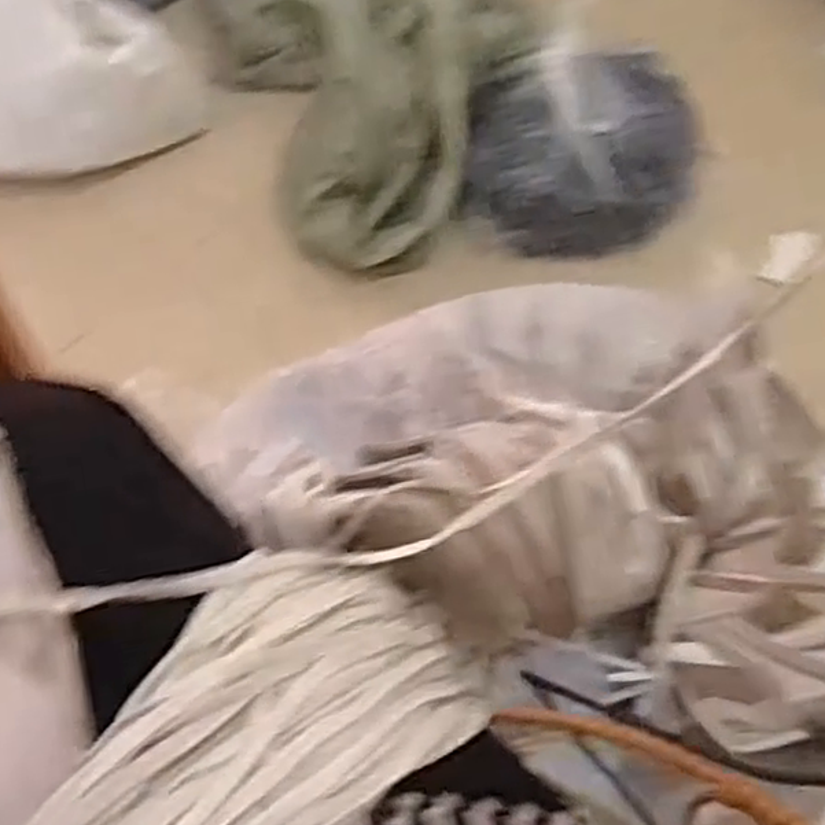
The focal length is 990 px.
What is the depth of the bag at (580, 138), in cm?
104.9
